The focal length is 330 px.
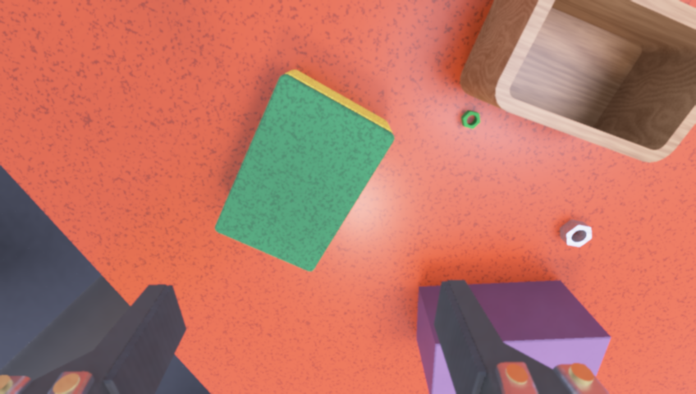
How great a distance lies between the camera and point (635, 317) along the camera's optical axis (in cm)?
27.0

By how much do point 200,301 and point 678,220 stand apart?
35.8cm

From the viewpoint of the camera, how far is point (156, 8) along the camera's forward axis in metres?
0.18

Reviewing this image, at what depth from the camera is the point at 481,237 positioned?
0.779ft

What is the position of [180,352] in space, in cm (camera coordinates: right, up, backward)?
(-14.7, -13.6, -28.7)

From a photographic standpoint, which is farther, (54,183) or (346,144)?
(54,183)

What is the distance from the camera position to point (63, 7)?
0.578ft

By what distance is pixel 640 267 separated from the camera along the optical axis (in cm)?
24.9

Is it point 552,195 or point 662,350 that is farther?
point 662,350

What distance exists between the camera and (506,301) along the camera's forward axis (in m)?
0.24

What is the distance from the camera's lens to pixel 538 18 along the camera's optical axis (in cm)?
13.4

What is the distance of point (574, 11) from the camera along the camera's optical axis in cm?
16.7

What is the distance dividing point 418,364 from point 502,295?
0.346 ft

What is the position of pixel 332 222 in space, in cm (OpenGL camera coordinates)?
(-0.9, -1.5, -19.1)

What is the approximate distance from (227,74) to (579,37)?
0.20 metres

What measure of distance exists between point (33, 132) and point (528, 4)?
283mm

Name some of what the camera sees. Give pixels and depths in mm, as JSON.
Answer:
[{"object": "nut", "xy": [474, 121], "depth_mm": 199}, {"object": "sponge", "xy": [303, 171], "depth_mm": 178}, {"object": "block", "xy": [520, 324], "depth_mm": 217}, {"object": "bin", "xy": [592, 70], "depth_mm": 187}]

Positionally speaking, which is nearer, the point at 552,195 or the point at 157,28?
the point at 157,28
